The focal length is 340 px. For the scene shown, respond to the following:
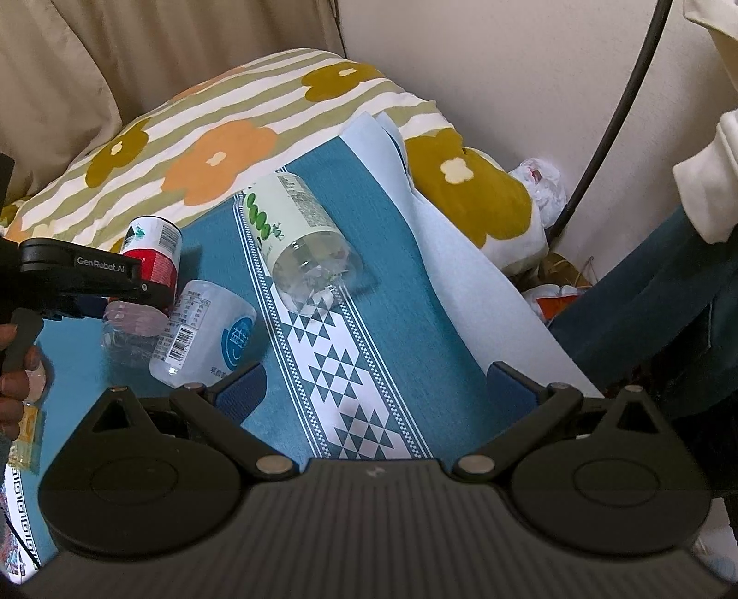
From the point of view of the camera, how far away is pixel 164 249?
10.04 inches

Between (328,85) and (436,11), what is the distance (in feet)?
1.145

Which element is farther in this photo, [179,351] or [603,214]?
[603,214]

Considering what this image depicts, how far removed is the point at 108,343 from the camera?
0.197 meters

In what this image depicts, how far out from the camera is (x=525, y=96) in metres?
0.601

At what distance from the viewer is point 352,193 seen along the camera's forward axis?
0.329 meters

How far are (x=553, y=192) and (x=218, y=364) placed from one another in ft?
2.251

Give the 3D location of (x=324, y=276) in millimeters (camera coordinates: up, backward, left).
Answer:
(5, -254, 37)

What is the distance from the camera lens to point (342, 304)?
26.7cm

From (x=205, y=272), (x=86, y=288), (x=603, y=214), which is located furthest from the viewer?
(x=603, y=214)

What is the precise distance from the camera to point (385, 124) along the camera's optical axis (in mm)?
332

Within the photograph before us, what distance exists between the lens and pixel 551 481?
0.047 m

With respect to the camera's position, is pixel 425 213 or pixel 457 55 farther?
pixel 457 55

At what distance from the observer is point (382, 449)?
0.207m

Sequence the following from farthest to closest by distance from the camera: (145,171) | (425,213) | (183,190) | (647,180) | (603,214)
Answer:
1. (145,171)
2. (183,190)
3. (603,214)
4. (647,180)
5. (425,213)

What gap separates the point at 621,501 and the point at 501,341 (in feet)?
0.506

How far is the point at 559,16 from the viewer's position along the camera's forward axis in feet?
1.325

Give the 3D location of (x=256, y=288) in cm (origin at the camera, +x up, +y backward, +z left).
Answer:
(-0.5, -28.3, 10.0)

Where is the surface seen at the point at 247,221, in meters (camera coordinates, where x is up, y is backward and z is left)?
(0.050, -0.265, 0.102)

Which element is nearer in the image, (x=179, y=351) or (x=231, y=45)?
(x=179, y=351)

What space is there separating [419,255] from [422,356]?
0.085 m

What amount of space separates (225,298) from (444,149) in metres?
0.422

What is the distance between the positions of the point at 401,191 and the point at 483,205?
0.731 feet
